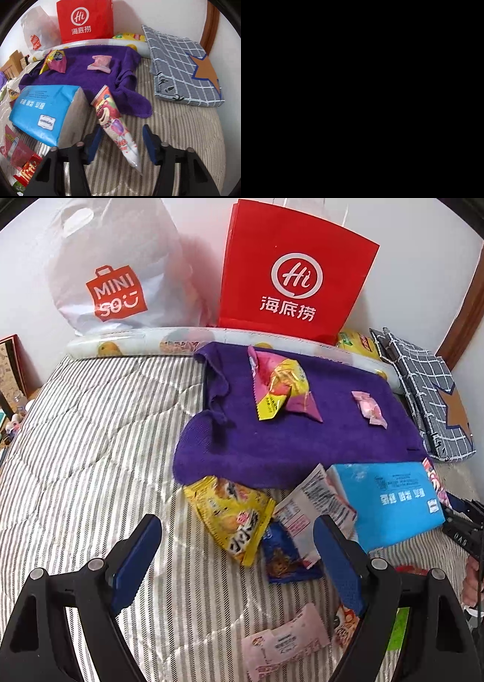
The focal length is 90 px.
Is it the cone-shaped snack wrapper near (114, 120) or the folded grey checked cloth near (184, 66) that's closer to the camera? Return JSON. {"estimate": "cone-shaped snack wrapper"}
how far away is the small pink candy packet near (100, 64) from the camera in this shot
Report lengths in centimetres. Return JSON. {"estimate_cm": 20.3}
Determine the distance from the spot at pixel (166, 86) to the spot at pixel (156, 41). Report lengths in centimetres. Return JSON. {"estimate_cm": 15.1}
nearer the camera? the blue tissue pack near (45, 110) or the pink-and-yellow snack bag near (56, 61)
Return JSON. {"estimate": "blue tissue pack"}
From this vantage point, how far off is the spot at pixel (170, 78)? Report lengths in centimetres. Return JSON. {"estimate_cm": 16.0}
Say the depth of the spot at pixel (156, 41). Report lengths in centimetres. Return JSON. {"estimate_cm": 20.3}
